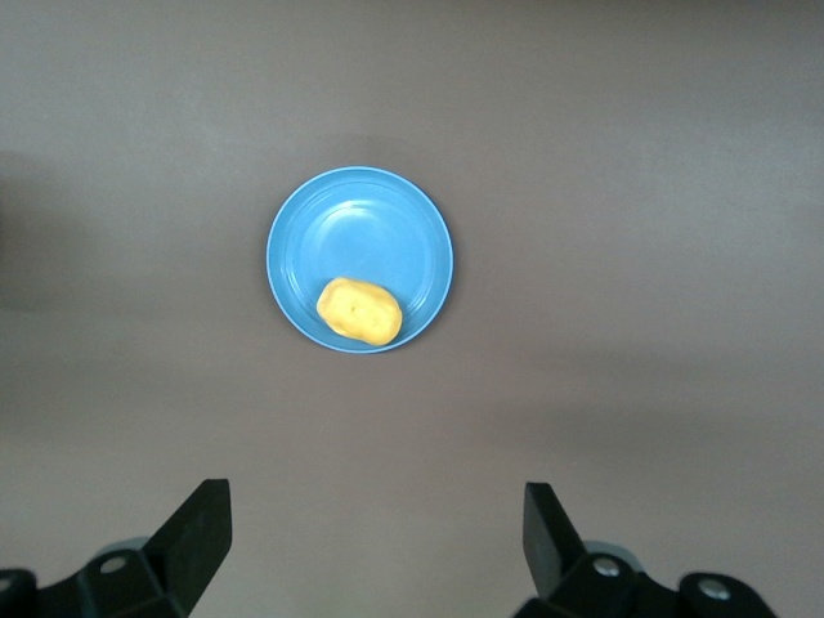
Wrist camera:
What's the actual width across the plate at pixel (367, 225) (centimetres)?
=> Roughly 19.9 centimetres
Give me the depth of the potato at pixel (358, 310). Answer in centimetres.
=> Roughly 50.7 centimetres
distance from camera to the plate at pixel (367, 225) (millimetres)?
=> Roughly 543 millimetres
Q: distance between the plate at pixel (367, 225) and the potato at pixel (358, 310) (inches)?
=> Roughly 3.9 inches
